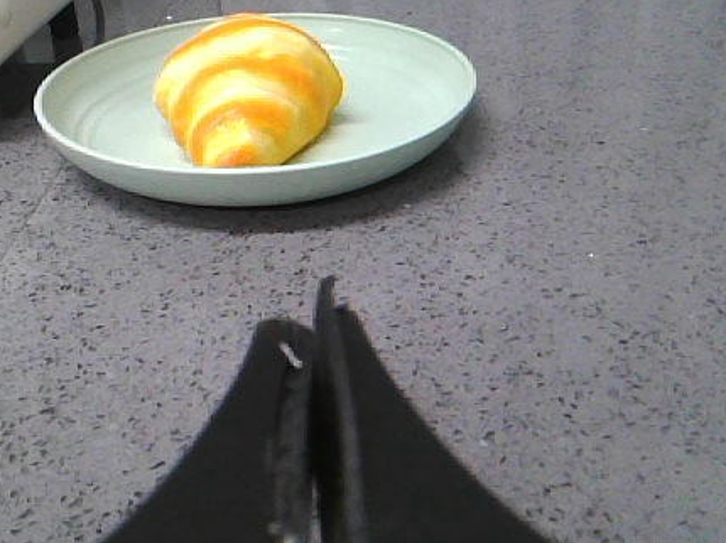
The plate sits 0.393 meters from the camera.
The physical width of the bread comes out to 0.077 meters.
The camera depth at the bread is 0.338 meters.
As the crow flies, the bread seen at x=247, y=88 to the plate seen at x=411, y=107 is 0.093 meters.
